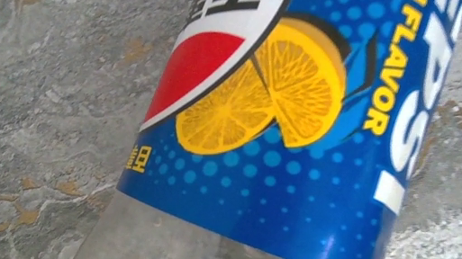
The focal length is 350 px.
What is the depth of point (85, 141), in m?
0.11
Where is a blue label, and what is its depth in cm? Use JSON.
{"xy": [284, 129], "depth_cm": 5.0}
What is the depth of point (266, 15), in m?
0.05
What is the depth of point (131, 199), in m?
0.06
